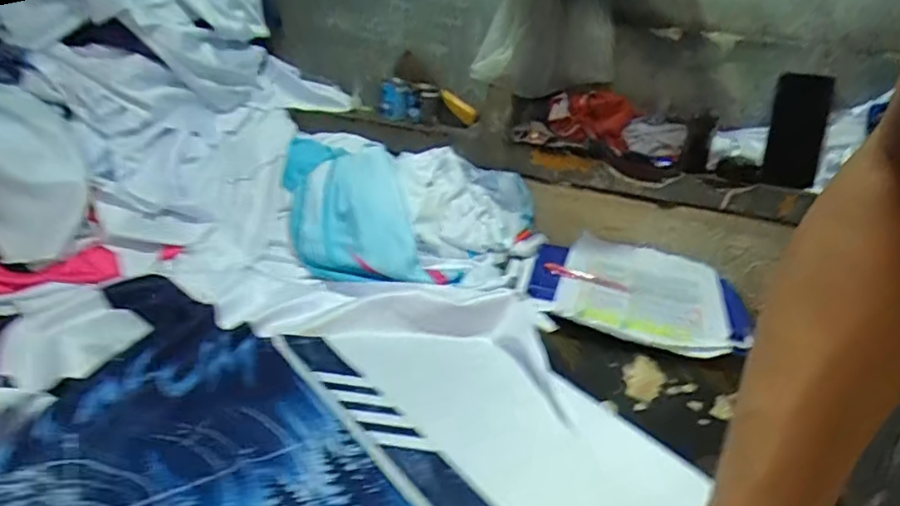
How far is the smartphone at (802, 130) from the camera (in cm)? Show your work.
Edge pixels: (808, 74), (787, 187)
Real size across the view ≈ 17.6 cm
Apparent size = √((808 − 787)² + (187 − 74)²) = 115 px
Focal length ≈ 590 px
Depth = focal length × real size ÷ apparent size = 590 × 17.6 ÷ 115 = 90.3 cm
